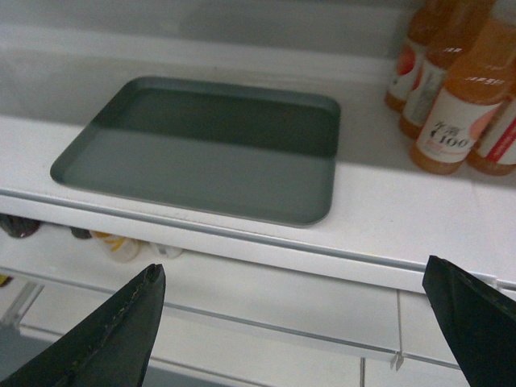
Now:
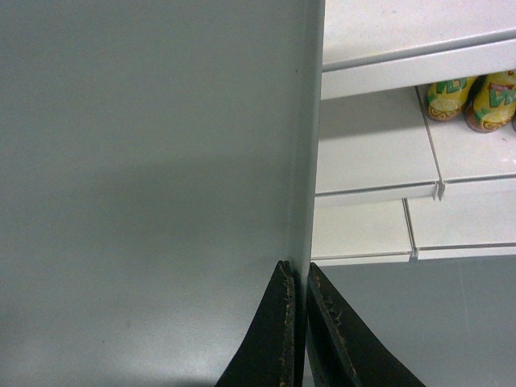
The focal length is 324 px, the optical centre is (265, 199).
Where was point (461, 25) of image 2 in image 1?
[451, 252]
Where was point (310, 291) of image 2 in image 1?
on the gripper
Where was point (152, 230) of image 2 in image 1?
out of view
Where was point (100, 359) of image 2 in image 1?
out of view
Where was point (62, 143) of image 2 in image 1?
hidden
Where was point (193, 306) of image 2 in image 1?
out of view
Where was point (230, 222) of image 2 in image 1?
out of view
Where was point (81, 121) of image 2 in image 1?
hidden
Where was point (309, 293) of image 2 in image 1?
on the gripper
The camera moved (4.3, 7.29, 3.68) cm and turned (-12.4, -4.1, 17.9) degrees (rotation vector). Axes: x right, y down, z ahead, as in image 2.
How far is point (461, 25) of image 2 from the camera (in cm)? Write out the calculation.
Match in image 1: (451, 252)
Lens distortion: small
Corrected for the turn = (451, 252) rotated by (12.4, 4.1, -17.9) degrees = (481, 117)
Disparity in y = 117 - 25 = 92 px
Pixels from centre = 117 - 199 = -82 px
Depth = (focal length · move down - pixels from centre · move ahead) / disparity = (324 · 7.29 - (-82) · 3.68) / 92 = (2361.96 - (-301.76)) / 92 = 2663.72 / 92 = 29.0 cm
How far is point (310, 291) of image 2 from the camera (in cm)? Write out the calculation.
Match in image 1: it moves with the camera, so can't triangulate
Estimated depth ≈ 8.3 cm
